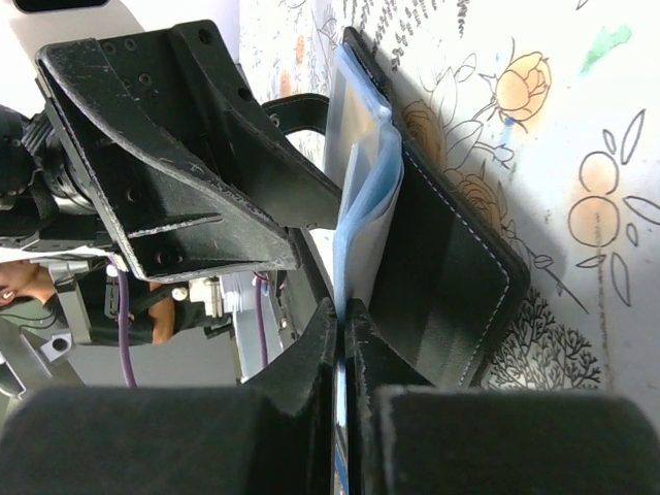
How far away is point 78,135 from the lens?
179 millimetres

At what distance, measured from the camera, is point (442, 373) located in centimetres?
14.3

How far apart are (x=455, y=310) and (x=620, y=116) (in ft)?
0.221

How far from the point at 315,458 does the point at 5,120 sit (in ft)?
0.845

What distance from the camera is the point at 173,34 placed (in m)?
0.206

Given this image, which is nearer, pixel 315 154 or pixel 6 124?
pixel 6 124

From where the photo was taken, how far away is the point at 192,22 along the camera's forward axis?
0.686 ft

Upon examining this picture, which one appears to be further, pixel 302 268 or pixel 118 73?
pixel 302 268

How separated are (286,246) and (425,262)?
0.052 metres

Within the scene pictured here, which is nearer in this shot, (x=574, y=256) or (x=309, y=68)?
(x=574, y=256)

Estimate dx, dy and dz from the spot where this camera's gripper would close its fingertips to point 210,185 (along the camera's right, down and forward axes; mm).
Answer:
(-49, -44, 21)

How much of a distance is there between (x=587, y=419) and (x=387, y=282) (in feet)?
0.450

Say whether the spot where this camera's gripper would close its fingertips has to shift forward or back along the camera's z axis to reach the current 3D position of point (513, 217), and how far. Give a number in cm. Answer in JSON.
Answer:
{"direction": "back", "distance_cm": 3.3}

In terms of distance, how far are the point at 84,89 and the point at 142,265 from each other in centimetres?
7.3

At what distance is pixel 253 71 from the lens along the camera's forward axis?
478 mm

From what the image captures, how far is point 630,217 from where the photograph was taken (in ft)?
0.276

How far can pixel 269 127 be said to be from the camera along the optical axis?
20.3 centimetres

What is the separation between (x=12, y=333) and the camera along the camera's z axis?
760mm

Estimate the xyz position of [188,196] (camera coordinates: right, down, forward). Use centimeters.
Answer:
(-5.7, -2.0, 18.1)

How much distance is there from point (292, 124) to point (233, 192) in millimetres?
91

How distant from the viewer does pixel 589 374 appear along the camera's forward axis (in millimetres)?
96

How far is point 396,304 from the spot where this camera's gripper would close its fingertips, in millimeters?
25

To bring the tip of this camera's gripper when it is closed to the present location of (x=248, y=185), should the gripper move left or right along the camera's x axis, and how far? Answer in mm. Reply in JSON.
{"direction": "left", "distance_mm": 44}

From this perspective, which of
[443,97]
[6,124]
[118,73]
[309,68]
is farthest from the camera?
[309,68]

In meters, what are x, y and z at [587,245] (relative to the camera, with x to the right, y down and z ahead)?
(0.056, 0.000, 0.094)

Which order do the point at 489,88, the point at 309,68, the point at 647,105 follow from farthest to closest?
the point at 309,68 > the point at 489,88 > the point at 647,105

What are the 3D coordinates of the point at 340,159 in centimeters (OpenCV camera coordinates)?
(0.5, -4.3, 21.6)
